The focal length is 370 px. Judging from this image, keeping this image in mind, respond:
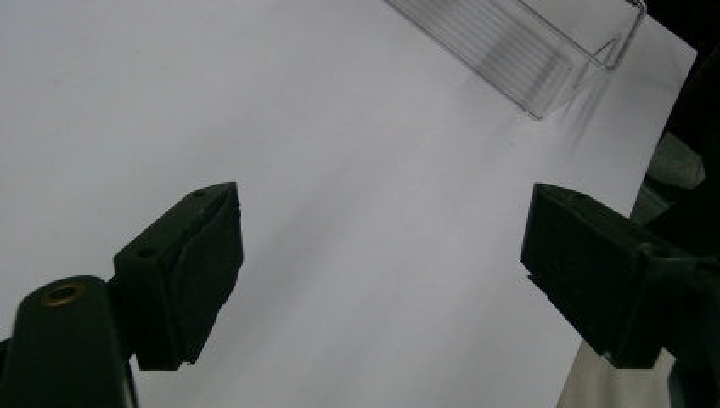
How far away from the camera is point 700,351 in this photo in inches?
2.40

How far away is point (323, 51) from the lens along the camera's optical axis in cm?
29.5

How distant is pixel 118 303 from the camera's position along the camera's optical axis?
0.068 m

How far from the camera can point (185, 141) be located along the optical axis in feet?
0.798

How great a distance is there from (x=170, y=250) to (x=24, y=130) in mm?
233

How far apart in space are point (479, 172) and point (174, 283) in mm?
265

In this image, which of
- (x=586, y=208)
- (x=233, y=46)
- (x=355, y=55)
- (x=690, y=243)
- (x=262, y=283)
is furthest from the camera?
(x=690, y=243)

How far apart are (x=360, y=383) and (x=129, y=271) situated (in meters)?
0.188

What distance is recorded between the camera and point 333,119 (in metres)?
0.277

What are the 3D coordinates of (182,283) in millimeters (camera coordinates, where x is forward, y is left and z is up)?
(71, 34, -15)

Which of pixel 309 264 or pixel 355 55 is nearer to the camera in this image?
pixel 309 264

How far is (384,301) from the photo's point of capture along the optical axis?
24.1cm

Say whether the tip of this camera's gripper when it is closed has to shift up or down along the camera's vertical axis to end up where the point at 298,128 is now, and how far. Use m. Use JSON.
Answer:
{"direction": "up", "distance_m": 0.057}

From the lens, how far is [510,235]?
28.3 cm

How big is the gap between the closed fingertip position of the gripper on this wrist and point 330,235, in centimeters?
14.0

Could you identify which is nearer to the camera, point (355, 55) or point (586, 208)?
point (586, 208)

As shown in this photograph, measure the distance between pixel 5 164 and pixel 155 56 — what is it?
111 millimetres

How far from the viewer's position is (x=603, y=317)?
0.243 ft

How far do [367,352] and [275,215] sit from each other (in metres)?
0.105

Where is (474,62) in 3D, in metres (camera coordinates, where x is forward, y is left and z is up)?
(0.332, -0.104, 0.129)

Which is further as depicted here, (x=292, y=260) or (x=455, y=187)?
(x=455, y=187)

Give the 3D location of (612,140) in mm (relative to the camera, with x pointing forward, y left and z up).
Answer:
(349, -241, 61)

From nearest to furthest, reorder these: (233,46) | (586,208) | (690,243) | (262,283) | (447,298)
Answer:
(586,208)
(262,283)
(447,298)
(233,46)
(690,243)

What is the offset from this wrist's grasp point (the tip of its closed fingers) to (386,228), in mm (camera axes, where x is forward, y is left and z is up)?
(147, -9, -15)

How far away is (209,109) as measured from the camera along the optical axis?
0.255 meters

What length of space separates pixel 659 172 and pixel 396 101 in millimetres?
1369

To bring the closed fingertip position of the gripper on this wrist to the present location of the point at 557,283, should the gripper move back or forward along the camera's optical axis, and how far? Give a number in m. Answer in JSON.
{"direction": "back", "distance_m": 0.024}
